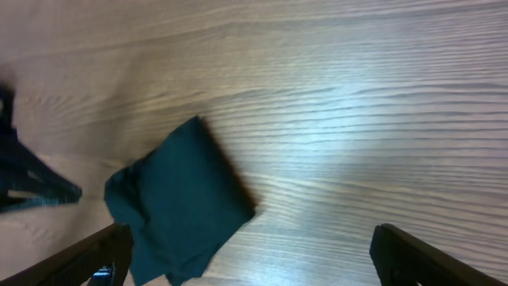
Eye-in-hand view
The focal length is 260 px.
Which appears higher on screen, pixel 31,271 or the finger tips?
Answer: The finger tips are higher in the frame.
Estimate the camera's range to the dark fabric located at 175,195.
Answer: Looks like 38.7 centimetres.
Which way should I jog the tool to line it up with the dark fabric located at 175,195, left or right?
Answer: Confirmed: left.
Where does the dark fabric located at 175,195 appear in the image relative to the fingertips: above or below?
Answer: In the image, the dark fabric located at 175,195 is above the fingertips.
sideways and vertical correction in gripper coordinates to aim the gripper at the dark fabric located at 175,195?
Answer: Move the gripper 11.6 centimetres to the left and 16.2 centimetres down.
